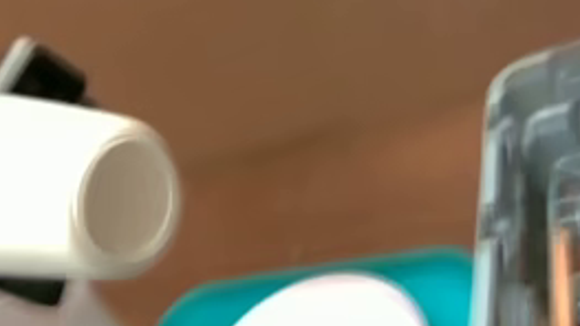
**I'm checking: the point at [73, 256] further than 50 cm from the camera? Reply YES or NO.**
NO.

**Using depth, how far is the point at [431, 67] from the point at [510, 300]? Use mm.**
It comes to 305 mm.

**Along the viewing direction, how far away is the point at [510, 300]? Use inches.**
16 in or so.

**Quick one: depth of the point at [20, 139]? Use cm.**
Its depth is about 30 cm.

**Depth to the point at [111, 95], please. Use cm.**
About 80 cm.

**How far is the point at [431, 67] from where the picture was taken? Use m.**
About 0.67 m from the camera.

